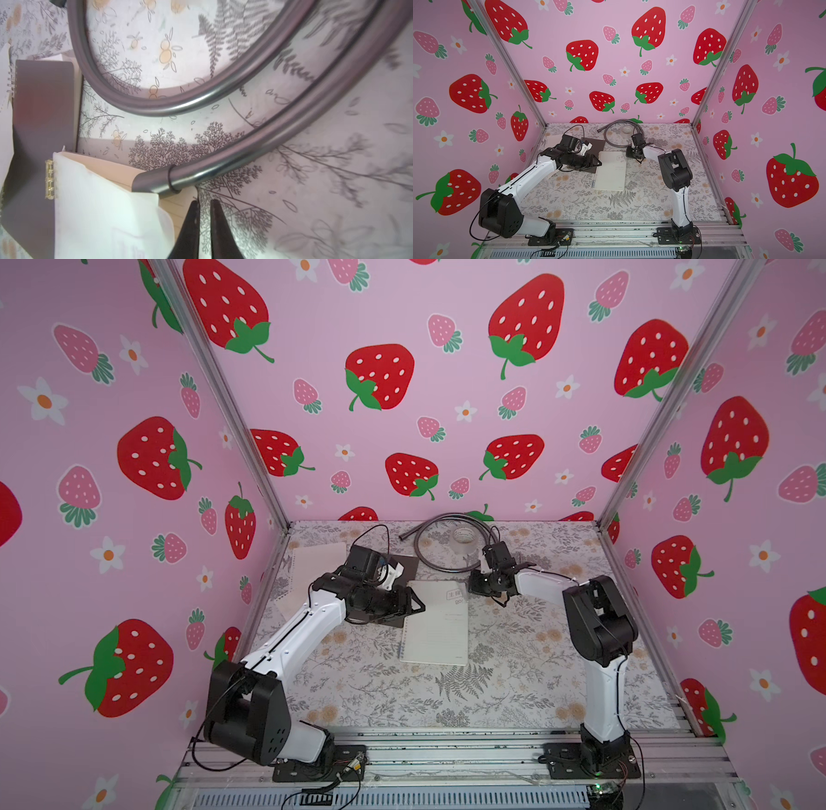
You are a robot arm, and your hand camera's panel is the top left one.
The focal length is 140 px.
For this frame, decide whether the end effector is aligned with the hose at x=223, y=167 to within 2 centimeters. True or false? false
Distance the end effector must still advance to draw level with the hose at x=223, y=167? about 0.6 centimeters
